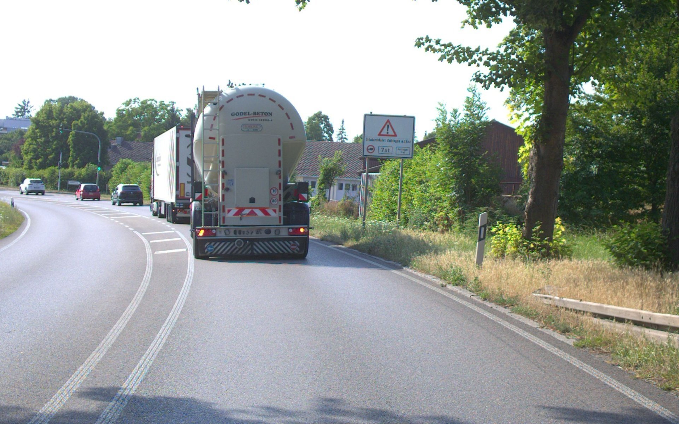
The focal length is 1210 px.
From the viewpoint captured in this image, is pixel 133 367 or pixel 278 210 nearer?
pixel 133 367

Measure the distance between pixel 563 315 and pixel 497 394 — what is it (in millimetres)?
5100

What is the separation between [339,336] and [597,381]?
3.41 m

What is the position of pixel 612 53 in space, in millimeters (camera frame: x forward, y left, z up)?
(21198, -4776, 2758)

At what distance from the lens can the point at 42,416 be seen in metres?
8.13

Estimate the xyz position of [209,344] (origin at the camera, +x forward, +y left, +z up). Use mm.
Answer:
(11963, 1284, -1297)

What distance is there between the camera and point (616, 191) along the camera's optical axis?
3242 centimetres

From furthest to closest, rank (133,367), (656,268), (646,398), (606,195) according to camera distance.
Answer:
(606,195) > (656,268) > (133,367) > (646,398)

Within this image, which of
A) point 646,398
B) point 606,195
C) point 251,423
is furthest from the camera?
point 606,195

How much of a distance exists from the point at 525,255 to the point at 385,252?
7327 millimetres

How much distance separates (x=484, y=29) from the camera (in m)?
24.4

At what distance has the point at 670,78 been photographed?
1245 inches

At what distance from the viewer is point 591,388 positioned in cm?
953

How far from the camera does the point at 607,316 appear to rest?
13347 mm

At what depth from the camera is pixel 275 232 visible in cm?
2585

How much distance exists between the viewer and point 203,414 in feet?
27.4

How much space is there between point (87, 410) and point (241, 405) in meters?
1.13

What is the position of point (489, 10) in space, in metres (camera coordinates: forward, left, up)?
(24.26, -3.00, 4.02)

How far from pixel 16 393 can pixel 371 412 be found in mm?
2687

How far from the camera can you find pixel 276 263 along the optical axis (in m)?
24.7

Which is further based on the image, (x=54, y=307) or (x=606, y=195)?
(x=606, y=195)

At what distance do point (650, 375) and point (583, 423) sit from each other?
88.8 inches

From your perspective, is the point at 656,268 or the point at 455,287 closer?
the point at 656,268
